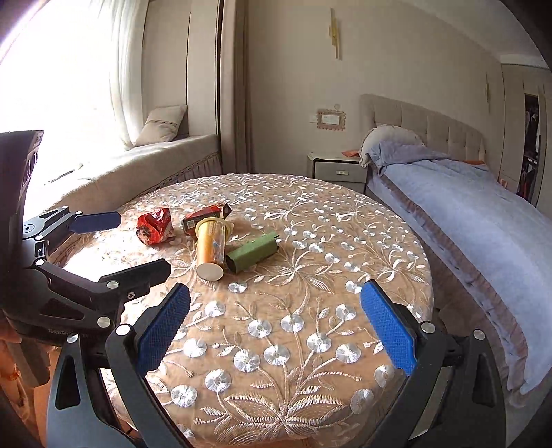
<question>Looking at this photo, what's the depth of the point at (200, 372)? Answer in inches. Use a full sentence.</question>
<answer>The range from the camera to the point at (200, 372) is 6.1 inches.</answer>
<question>The point at (279, 280) and the point at (333, 153): which one is nearer to the camera? Use a full sentence.</question>
<answer>Between the point at (279, 280) and the point at (333, 153), the one more in the foreground is the point at (279, 280).</answer>
<question>What distance separates the point at (333, 192) from the point at (252, 232)? Answer in inches. Use a full sentence.</question>
<answer>As the crow flies, the point at (333, 192) to the point at (252, 232) is 12.1 inches.</answer>
<question>Can you estimate how far the point at (279, 280) is from the point at (333, 153)? Answer in inches. Use a full sentence.</question>
<answer>As the crow flies, the point at (333, 153) to the point at (279, 280) is 72.3 inches.</answer>
<question>Guess how far the point at (333, 192) is from the lens. Answer in inches. Use a full sentence.</question>
<answer>The range from the camera to the point at (333, 192) is 23.1 inches.</answer>
<question>Depth estimate for the point at (119, 273), please. Answer in inches. Use a full sentence.</question>
<answer>Along the camera's viewing axis, the point at (119, 273) is 3.9 inches out.</answer>
<question>Find the depth of the point at (194, 150). Answer in inches. Use a full sentence.</question>
<answer>The camera depth at the point at (194, 150) is 43.6 inches.</answer>
